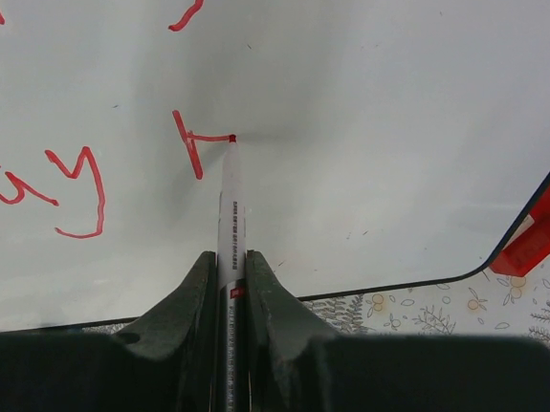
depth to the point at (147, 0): 13.6 cm
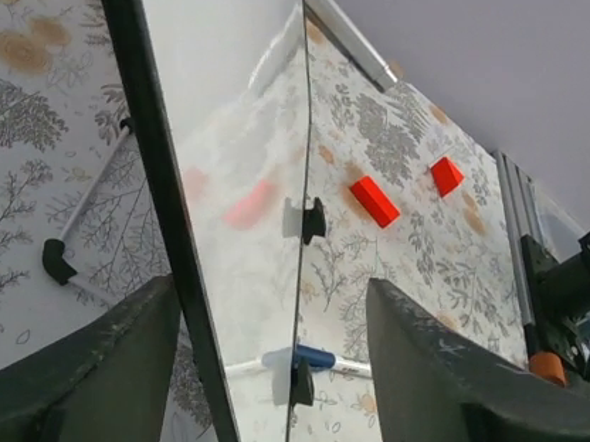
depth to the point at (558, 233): 91.3 cm
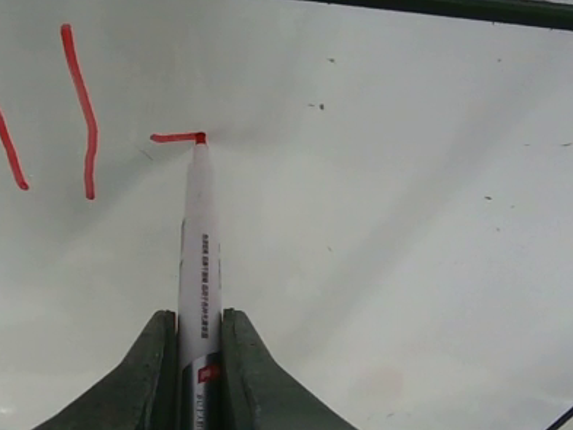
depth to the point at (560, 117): 20.0 cm
